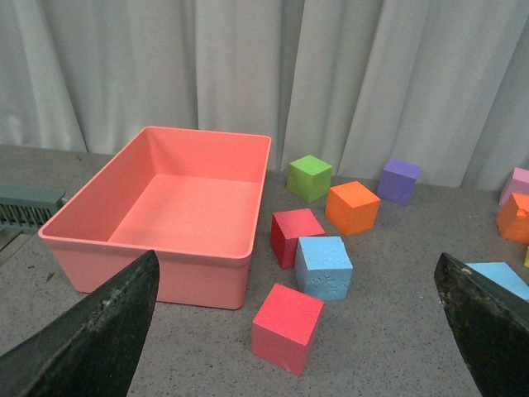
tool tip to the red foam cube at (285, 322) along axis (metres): 0.15
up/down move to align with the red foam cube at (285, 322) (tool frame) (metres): down by 0.21
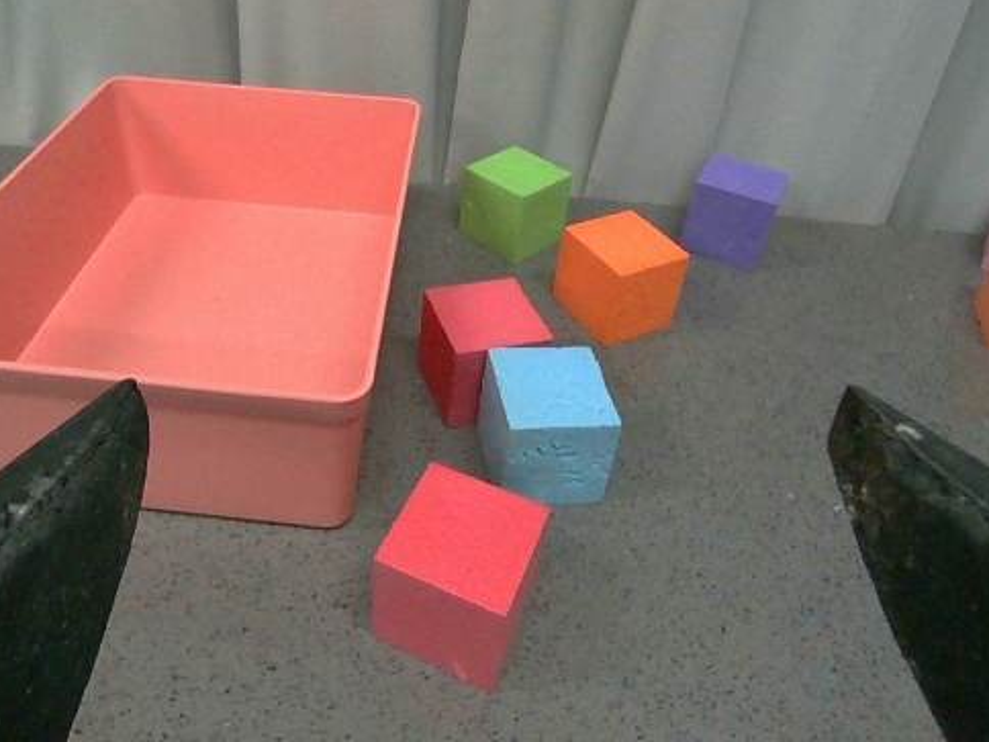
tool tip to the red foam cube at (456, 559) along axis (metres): 0.15
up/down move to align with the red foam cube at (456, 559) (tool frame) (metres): down by 0.21
